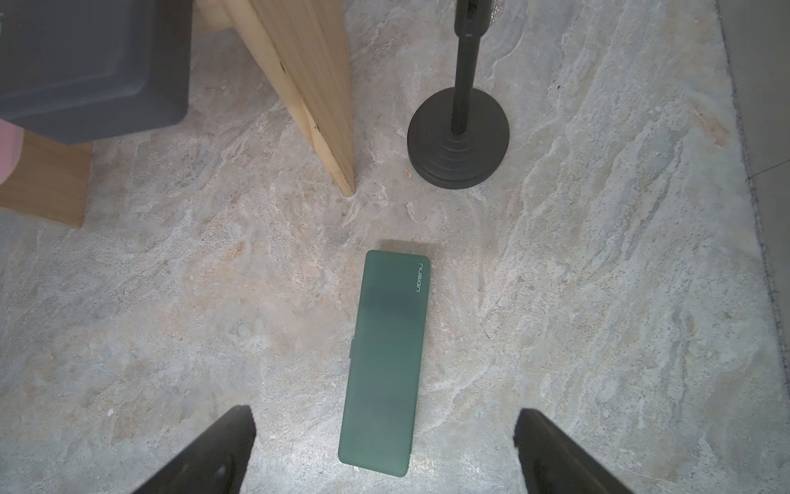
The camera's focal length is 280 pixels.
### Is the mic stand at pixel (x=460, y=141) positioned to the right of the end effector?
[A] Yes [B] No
A

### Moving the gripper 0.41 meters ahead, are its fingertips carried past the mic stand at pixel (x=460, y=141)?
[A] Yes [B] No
A

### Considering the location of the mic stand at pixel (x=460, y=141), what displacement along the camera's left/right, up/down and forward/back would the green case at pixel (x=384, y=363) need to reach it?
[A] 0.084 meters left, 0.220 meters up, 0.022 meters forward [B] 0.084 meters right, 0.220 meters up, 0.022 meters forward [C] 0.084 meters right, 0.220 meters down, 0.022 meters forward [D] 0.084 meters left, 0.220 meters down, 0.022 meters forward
B

